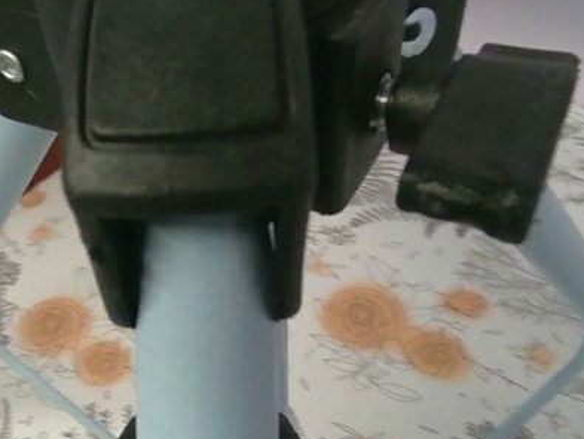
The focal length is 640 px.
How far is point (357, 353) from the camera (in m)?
0.329
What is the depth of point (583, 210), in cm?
38.5
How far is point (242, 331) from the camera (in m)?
0.061
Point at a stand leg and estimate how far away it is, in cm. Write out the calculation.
Position in the image: (207, 332)
Edge pixels: (138, 398), (280, 398)
Apparent size = 280 - 138 = 142 px
True size ≈ 1.4 cm
Distance from the camera = focal length × true size / apparent size = 640 × 1.4 / 142 = 6.3 cm
